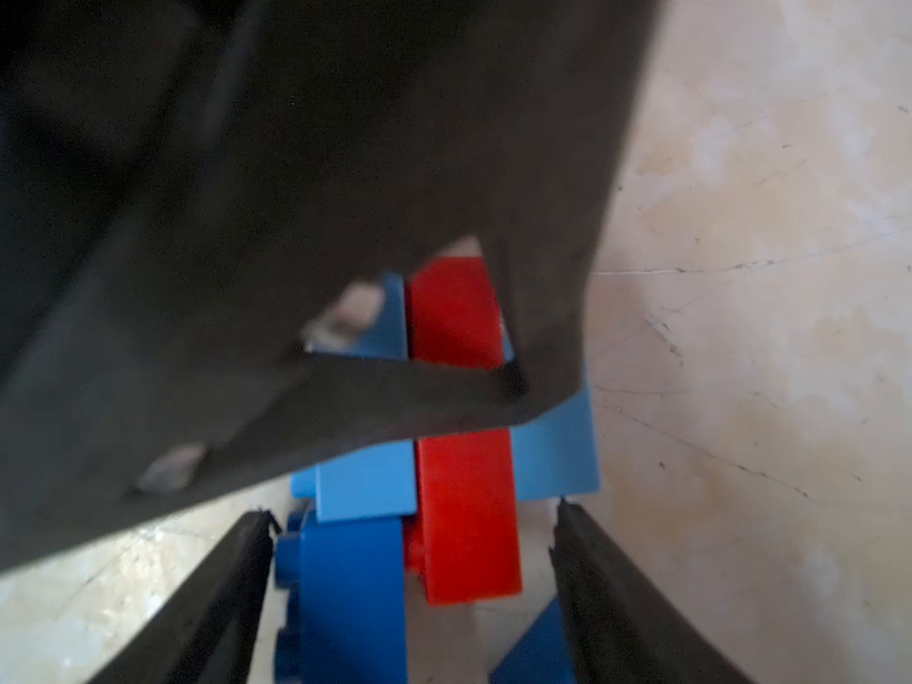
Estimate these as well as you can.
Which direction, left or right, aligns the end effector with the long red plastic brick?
right

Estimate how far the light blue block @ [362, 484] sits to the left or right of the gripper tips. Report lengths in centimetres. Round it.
left: 1

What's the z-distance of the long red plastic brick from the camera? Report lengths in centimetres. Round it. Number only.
9

